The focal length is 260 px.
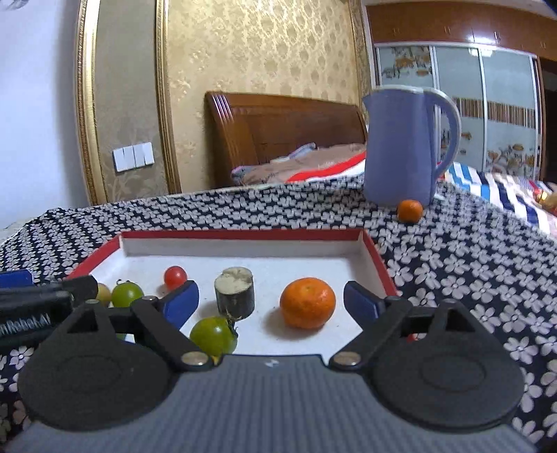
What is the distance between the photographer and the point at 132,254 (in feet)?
1.052

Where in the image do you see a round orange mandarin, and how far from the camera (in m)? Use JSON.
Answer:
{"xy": [307, 302], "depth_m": 0.188}

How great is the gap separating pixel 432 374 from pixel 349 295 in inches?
2.96

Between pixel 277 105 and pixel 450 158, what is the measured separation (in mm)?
1284

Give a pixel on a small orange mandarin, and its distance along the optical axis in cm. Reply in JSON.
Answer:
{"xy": [410, 211], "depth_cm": 37.6}

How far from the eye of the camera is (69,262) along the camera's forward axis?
0.312 meters

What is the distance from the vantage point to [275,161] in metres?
1.359

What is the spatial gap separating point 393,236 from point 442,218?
0.141 m

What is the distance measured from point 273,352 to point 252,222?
271mm

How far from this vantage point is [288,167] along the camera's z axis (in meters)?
1.223

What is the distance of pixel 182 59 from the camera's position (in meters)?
1.028

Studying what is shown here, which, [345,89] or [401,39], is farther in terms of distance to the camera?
[401,39]

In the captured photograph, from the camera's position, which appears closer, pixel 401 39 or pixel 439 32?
pixel 439 32

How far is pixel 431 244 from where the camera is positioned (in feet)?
0.992

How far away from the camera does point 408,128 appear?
1.345 feet

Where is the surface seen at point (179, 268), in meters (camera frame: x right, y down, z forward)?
(-0.095, 0.049, 0.256)

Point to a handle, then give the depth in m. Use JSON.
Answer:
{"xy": [453, 129], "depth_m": 0.379}

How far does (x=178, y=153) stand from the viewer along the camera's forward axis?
113.6 centimetres

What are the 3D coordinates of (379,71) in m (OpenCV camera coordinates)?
(1.526, -2.087, 2.979)

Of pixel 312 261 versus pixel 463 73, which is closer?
pixel 312 261
